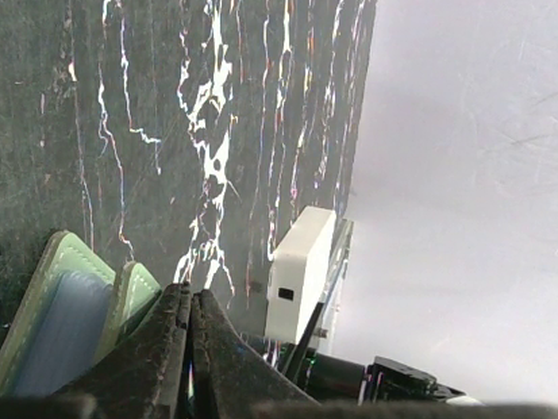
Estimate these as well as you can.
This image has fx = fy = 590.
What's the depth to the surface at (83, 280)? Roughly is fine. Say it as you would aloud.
One hundred forty millimetres.
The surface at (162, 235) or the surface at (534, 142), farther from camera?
The surface at (534, 142).
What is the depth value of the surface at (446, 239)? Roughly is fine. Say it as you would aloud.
Seven hundred eighty-three millimetres.
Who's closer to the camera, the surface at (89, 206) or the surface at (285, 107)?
The surface at (89, 206).
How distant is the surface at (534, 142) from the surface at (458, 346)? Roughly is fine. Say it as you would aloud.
Two hundred ninety-nine millimetres.
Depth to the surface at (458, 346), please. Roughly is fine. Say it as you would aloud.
Eight hundred forty millimetres.
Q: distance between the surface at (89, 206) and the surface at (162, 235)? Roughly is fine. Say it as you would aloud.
Fifty-two millimetres.
